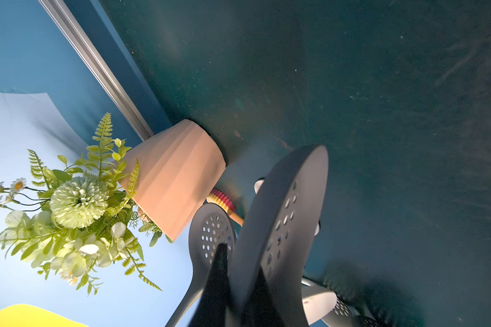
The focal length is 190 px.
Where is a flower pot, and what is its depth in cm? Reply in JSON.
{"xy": [180, 157], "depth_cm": 36.9}
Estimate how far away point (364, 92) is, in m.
0.153
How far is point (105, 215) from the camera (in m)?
0.291
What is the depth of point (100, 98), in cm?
43.7
